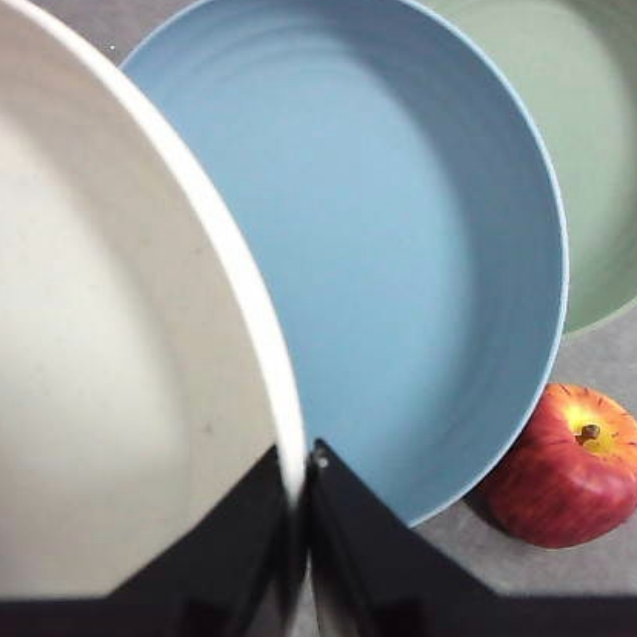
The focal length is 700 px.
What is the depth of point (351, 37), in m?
0.237
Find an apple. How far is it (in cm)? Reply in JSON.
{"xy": [570, 468], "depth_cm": 30.0}
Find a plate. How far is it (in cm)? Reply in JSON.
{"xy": [11, 308], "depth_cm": 16.6}
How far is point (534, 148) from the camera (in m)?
0.203
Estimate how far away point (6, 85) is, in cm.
15.1
